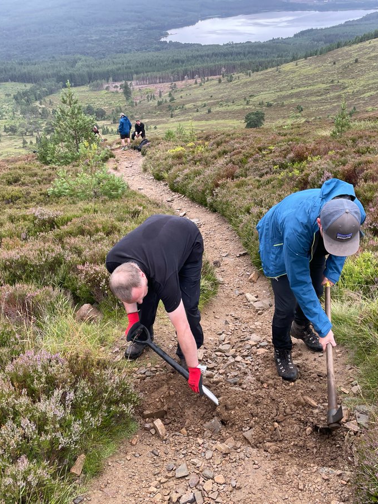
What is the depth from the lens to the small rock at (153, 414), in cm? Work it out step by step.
Edge pixels: (142, 416), (166, 412)
Real size parallel to the image plane ≈ 27.2 cm
Size in pixels = √((166 − 142)² + (416 − 412)²) = 24 px
Focal length ≈ 360 px
Depth = focal length × real size / size in pixels = 360 × 27.2 / 24 = 408.0 cm
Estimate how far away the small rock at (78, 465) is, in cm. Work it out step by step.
Edge pixels: (83, 454), (74, 474)
Real size parallel to the image plane ≈ 19.4 cm
Size in pixels = √((83 − 74)² + (474 − 454)²) = 22 px
Depth = focal length × real size / size in pixels = 360 × 19.4 / 22 = 317.5 cm
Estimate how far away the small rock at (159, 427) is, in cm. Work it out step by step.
Edge pixels: (155, 419), (164, 438)
Real size parallel to the image plane ≈ 21.7 cm
Size in pixels = √((164 − 155)² + (438 − 419)²) = 21 px
Depth = focal length × real size / size in pixels = 360 × 21.7 / 21 = 372.0 cm
